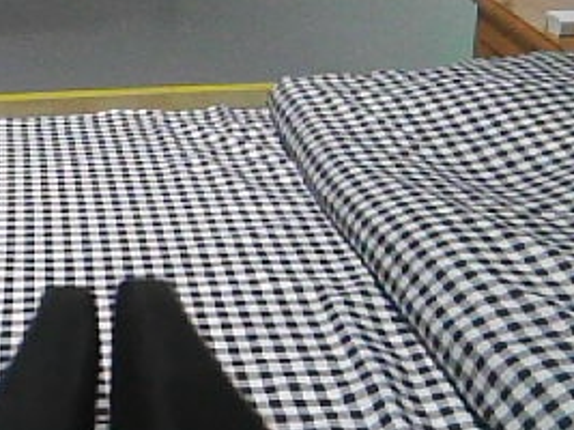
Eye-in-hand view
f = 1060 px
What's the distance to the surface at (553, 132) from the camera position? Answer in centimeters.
approx. 129.8 centimeters
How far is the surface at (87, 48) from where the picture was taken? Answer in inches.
approx. 136.7 inches
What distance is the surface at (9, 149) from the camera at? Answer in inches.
approx. 54.5 inches
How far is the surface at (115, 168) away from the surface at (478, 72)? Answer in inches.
approx. 20.2 inches
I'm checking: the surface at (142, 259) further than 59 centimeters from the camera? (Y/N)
Y
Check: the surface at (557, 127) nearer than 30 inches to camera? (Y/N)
N
